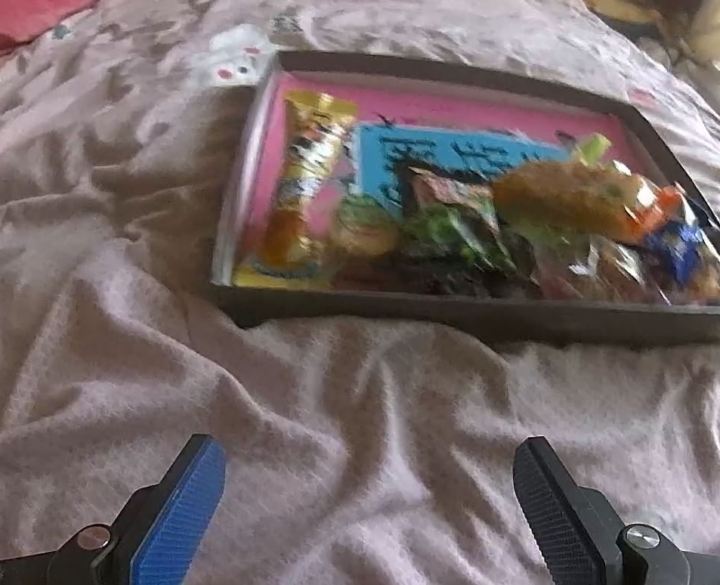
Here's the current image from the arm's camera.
[request] The dark shallow box at pixel column 482, row 323 is less than 0.085 meters from camera, true?
A: Yes
B: No
[reply] B
[request] Is it the case that the surface at column 161, row 459 is closer to the camera than the surface at column 600, row 454?
A: Yes
B: No
[reply] A
[request] Tell me which of the surface at column 374, row 539 and the yellow packet at pixel column 304, row 180 is more distant from the lens.
A: the yellow packet at pixel column 304, row 180
B: the surface at column 374, row 539
[reply] A
